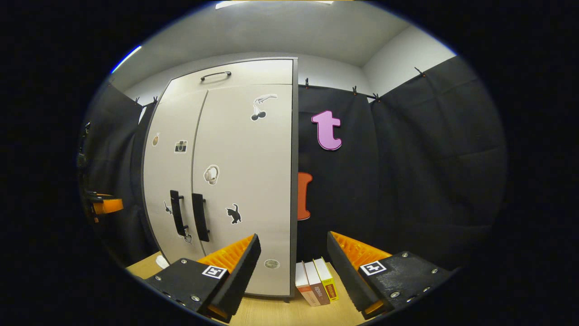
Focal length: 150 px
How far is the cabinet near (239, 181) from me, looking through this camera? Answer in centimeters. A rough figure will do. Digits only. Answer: 31
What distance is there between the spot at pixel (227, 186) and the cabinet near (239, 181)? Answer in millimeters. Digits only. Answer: 34
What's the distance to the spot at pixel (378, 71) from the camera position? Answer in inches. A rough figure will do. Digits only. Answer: 46
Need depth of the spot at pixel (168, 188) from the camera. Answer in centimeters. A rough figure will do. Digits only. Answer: 29
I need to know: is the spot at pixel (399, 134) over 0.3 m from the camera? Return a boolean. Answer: true
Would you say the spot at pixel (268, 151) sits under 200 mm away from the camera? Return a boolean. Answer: false
